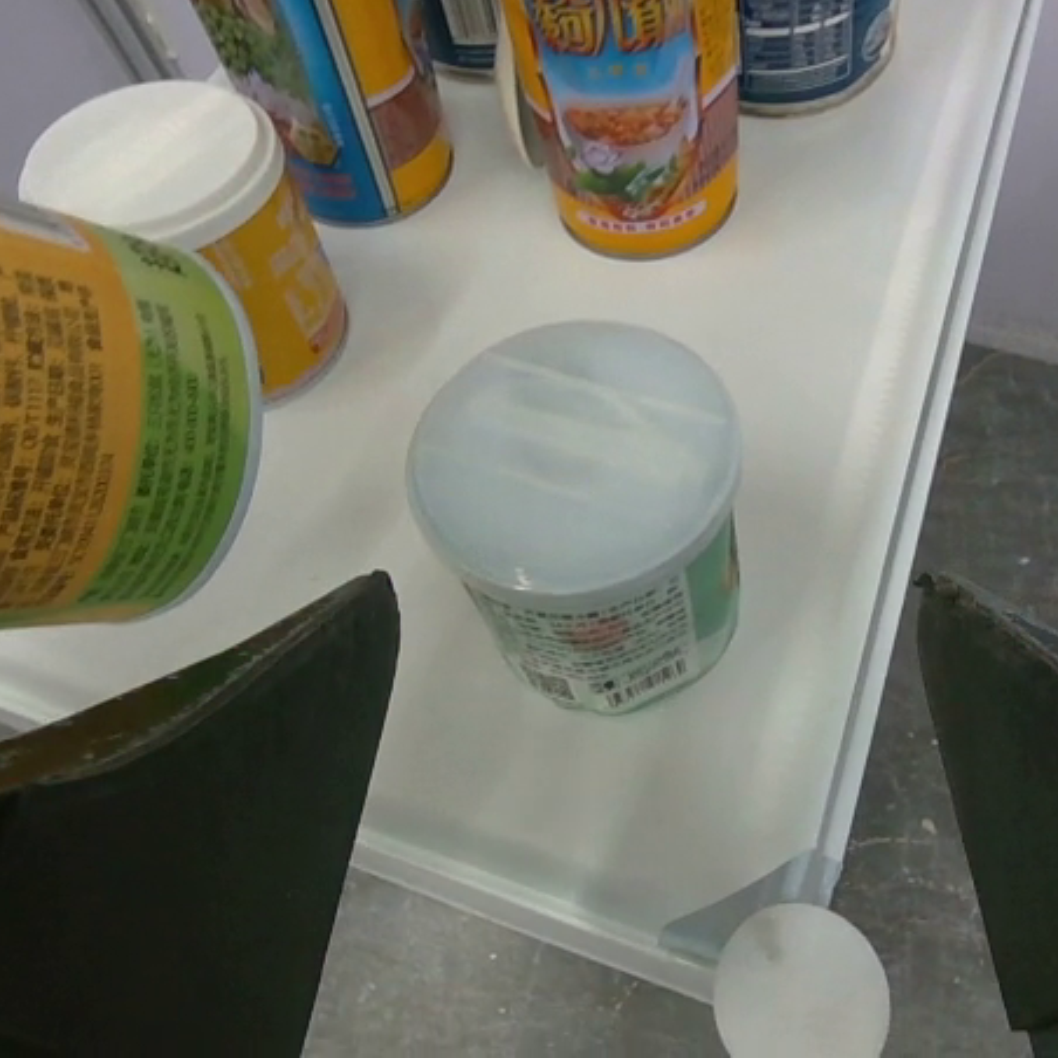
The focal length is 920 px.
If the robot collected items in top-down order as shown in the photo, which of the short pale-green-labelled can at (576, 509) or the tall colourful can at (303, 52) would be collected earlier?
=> The tall colourful can
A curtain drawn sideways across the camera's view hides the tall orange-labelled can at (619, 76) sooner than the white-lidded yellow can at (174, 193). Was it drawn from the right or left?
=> Right
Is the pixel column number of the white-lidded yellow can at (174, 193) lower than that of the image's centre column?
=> Yes
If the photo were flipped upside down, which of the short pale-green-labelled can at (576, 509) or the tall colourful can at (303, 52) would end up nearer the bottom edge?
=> The tall colourful can
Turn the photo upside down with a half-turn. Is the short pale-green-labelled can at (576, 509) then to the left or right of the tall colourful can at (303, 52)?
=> Left
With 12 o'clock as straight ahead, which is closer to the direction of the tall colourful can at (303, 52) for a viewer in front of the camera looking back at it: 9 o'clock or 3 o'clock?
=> 3 o'clock
